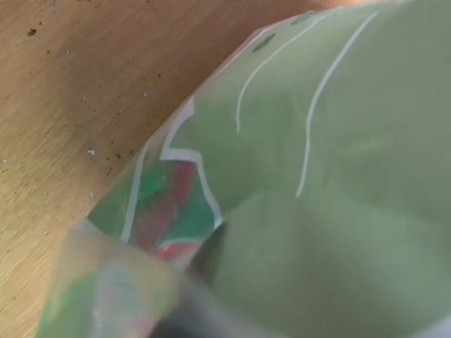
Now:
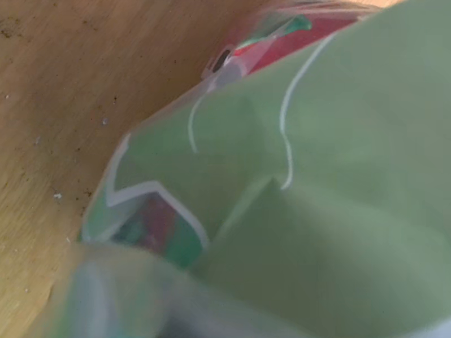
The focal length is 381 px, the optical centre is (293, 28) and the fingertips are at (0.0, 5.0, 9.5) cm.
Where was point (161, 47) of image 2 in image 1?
[208, 39]
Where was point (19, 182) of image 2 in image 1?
[60, 131]
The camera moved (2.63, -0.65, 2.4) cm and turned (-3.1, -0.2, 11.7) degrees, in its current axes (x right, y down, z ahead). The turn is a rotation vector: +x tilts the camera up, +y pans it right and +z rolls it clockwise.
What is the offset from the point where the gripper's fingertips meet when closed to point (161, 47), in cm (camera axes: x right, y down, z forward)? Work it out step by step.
Match in image 1: (208, 39)
Lens distortion: small
Corrected for the turn = (208, 39) rotated by (3.1, 0.2, -11.7) degrees = (211, 35)
Disparity in x = 211 - 161 = 50 px
Pixels from centre = 211 - 293 = -82 px
Depth = (focal length × move right - pixels from centre × move ahead) / disparity = (381 × 2.63 - (-82) × 2.4) / 50 = (1002.03 - (-196.8)) / 50 = 1198.83 / 50 = 24.0 cm
Right of the camera = (x - centre x) × depth / focal length = (161 - 293) × 24.0 / 381 = -8.3 cm
Down from the camera = (y - centre y) × depth / focal length = (47 - 28) × 24.0 / 381 = 1.2 cm
From the fingertips = (right, down, depth) - fingertips = (-8.3, 1.2, 24.0) - (0.0, 5.0, 9.5) = (-8.3, -3.8, 14.5) cm
Would closing now pinch that exact spot? no
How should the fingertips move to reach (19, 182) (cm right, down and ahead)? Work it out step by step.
Match in image 1: (60, 131)
Lens distortion: small
Corrected for the turn = (60, 131) rotated by (3.1, 0.2, -11.7) degrees = (89, 153)
Disparity in x = 89 - 19 = 70 px
Pixels from centre = 89 - 293 = -204 px
Depth = (focal length × move right - pixels from centre × move ahead) / disparity = (381 × 2.63 - (-204) × 2.4) / 70 = (1002.03 - (-489.6)) / 70 = 1491.63 / 70 = 21.3 cm
Right of the camera ≈ -15.4 cm
Down from the camera ≈ 8.1 cm
From the fingertips = (right, down, depth) - fingertips = (-15.4, 8.1, 21.3) - (0.0, 5.0, 9.5) = (-15.4, 3.1, 11.8) cm
Would closing now pinch that exact spot? no
